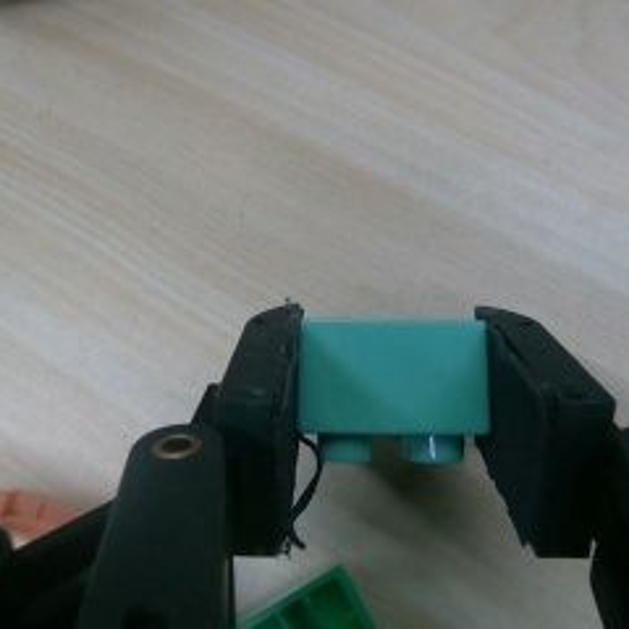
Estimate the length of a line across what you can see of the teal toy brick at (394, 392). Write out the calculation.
Physical span ≈ 1.8 cm
Edges: (394, 321), (394, 436)
Span in the image = 436 − 321 = 115 px
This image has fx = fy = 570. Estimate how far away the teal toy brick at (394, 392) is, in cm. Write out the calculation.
Depth = focal length × physical span ÷ span in the image = 570 × 1.8 ÷ 115 = 8.9 cm
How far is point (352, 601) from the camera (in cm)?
10.8
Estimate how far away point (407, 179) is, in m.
0.14
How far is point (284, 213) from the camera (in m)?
0.14
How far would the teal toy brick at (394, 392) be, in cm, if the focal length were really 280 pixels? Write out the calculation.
Depth = focal length × physical span ÷ span in the image = 280 × 1.8 ÷ 115 = 4.4 cm
